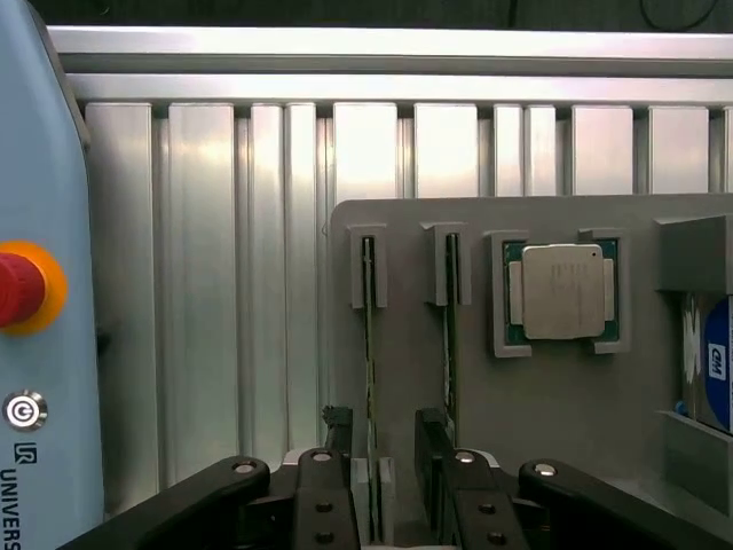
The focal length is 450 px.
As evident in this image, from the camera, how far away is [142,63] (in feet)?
0.71

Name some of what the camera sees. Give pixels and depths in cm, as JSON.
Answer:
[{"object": "ram", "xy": [368, 332], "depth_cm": 19.3}]

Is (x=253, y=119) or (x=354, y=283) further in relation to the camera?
(x=253, y=119)

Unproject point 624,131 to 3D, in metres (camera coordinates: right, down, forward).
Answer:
(0.131, -0.075, 0.226)

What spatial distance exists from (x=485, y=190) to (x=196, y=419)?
0.601 ft

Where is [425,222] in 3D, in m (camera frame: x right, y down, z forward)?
(0.029, -0.027, 0.216)

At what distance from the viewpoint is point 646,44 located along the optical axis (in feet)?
0.74

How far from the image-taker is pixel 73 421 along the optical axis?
18.3 cm

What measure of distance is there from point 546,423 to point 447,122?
0.511ft

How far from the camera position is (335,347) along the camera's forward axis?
0.720ft

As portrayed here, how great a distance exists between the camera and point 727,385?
19.0 centimetres

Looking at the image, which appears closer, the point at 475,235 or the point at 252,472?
the point at 252,472

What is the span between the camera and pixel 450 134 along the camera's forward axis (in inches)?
8.77

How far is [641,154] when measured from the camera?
23.2 centimetres

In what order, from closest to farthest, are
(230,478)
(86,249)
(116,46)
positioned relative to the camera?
1. (230,478)
2. (86,249)
3. (116,46)

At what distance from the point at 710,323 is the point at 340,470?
18.6 cm

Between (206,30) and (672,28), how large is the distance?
134.0 cm

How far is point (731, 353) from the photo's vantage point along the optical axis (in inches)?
7.41
